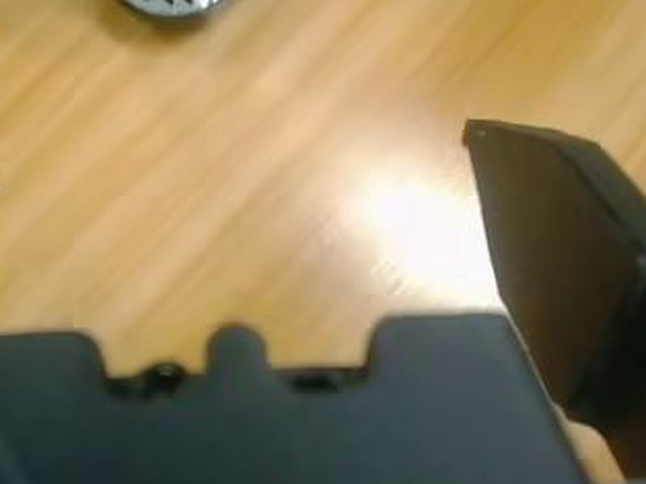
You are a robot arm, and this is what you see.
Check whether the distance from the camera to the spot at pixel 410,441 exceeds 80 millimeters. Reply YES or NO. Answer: NO
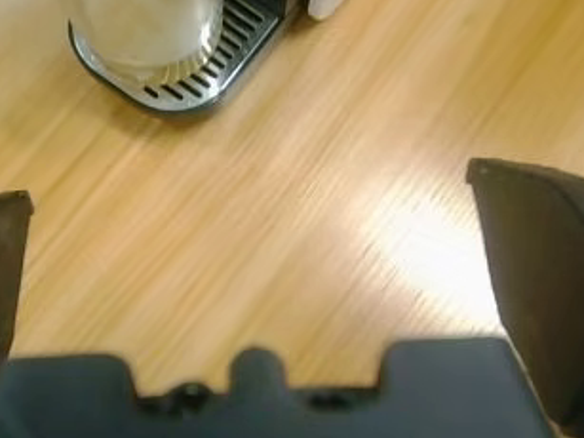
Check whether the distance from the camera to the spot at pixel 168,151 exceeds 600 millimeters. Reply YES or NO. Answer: NO
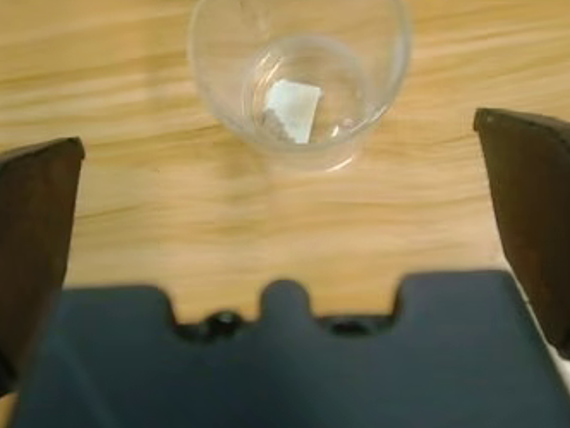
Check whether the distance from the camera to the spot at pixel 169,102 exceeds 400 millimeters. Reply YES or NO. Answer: NO
